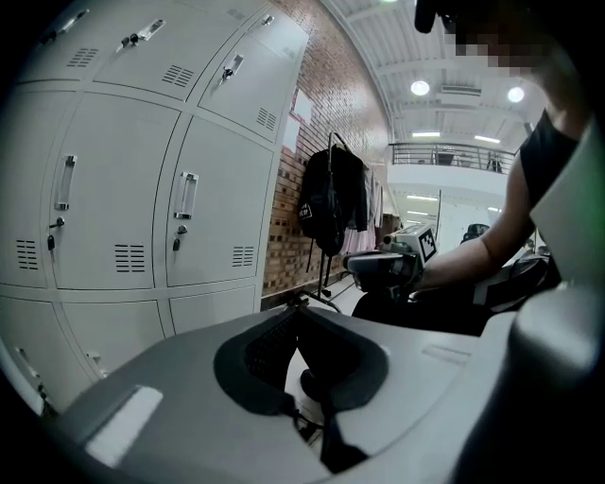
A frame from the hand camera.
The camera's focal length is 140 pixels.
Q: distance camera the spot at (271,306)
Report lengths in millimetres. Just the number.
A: 1216
